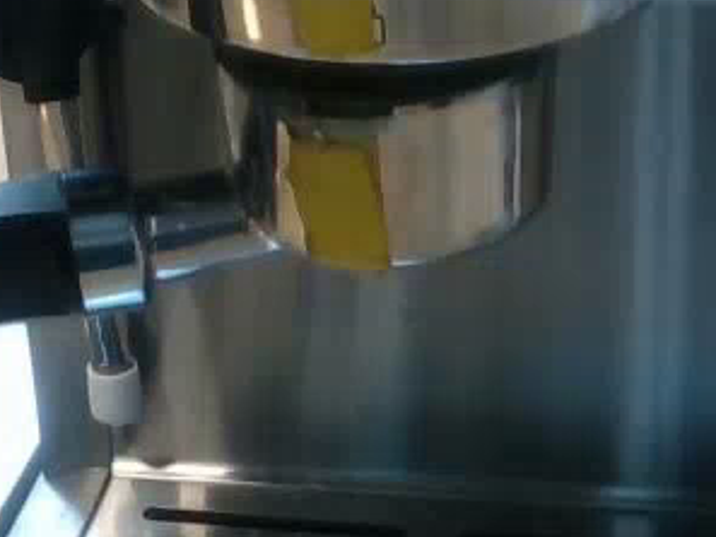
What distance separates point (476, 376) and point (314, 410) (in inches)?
1.65

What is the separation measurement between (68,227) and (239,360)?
0.346ft

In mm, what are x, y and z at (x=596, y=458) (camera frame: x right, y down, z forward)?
(59, 47, 360)

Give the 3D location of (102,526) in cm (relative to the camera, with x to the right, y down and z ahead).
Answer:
(-6.3, 6.4, 36.3)

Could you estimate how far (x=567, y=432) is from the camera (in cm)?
35.8

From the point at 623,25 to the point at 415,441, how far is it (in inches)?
4.57

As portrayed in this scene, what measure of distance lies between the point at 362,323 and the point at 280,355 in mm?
23

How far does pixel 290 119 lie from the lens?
0.800 feet

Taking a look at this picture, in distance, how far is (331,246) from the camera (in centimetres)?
25.5

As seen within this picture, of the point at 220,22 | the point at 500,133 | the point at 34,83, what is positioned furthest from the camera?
the point at 34,83

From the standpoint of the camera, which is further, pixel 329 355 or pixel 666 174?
pixel 329 355

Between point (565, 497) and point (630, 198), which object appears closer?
point (630, 198)

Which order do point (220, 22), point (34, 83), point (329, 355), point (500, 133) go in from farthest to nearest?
point (329, 355), point (34, 83), point (500, 133), point (220, 22)

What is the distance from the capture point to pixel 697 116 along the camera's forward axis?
0.315 metres

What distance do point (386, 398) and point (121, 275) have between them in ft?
0.366

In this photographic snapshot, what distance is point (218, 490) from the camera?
0.372 m

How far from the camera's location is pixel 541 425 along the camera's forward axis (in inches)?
14.09

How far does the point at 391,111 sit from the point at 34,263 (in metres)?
0.070

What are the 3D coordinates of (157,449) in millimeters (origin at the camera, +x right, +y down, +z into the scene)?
(-51, 46, 377)

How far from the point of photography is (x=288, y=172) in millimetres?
251

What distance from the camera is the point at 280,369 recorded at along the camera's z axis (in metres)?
0.360

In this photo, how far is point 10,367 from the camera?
43.3 centimetres

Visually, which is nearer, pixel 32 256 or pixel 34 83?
pixel 32 256
